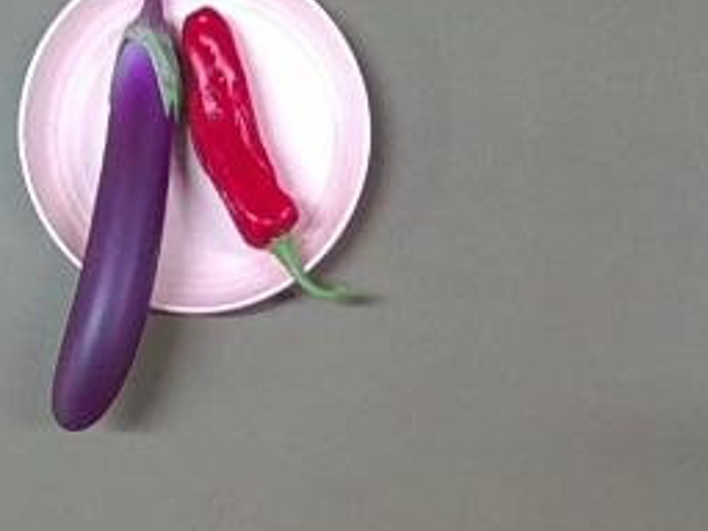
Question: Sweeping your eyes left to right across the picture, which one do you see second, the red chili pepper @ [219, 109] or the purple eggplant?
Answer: the red chili pepper

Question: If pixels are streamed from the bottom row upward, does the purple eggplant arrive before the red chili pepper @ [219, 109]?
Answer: yes

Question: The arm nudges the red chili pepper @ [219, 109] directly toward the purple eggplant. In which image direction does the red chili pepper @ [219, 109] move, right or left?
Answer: left

